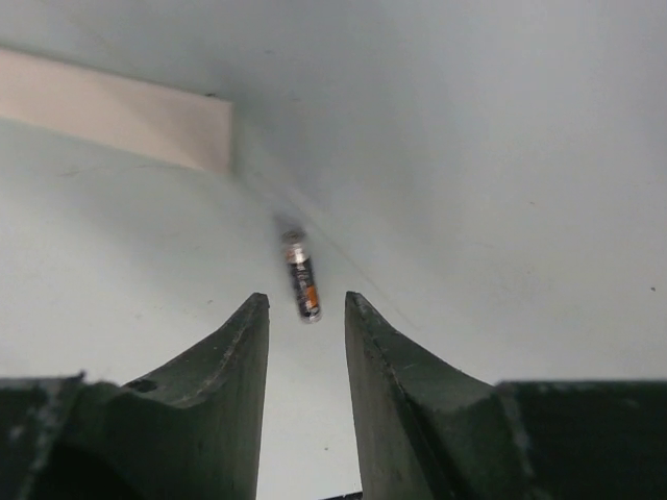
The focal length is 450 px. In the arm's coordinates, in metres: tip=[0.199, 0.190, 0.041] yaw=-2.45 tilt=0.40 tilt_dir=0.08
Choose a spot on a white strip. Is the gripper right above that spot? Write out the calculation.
White strip: pixel (159, 122)
Spot straight below the gripper: (335, 247)
Offset right in the picture ≈ -0.066 m
Offset up in the picture ≈ 0.044 m
Picture right, in the arm's axes = (cos(yaw), sin(yaw)) = (cos(-2.45), sin(-2.45)) = (-0.770, -0.638)
Picture up, in the arm's axes = (-sin(yaw), cos(yaw)) = (0.638, -0.770)
Move = offset right × picture right + offset up × picture up = -0.066 × (-0.770, -0.638) + 0.044 × (0.638, -0.770) = (0.079, 0.008) m
New position = tip + move = (0.199, 0.190) + (0.079, 0.008) = (0.278, 0.198) m
Distance to move = √(0.079² + 0.008²) = 0.079 m
Lined up (within 0.02 m)? 0.079 ≥ 0.02, so no
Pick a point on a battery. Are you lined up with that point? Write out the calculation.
Battery: pixel (297, 255)
Spot straight below the gripper: (335, 247)
Offset right in the picture ≈ -0.015 m
Offset up in the picture ≈ -0.007 m
Picture right, in the arm's axes = (cos(yaw), sin(yaw)) = (cos(-2.45), sin(-2.45)) = (-0.770, -0.638)
Picture up, in the arm's axes = (-sin(yaw), cos(yaw)) = (0.638, -0.770)
Move = offset right × picture right + offset up × picture up = -0.015 × (-0.770, -0.638) + (-0.007) × (0.638, -0.770) = (0.007, 0.015) m
New position = tip + move = (0.199, 0.190) + (0.007, 0.015) = (0.206, 0.205) m
Distance to move = √(0.007² + 0.015²) = 0.017 m
Lined up (within 0.02 m)? 0.017 < 0.02, so yes
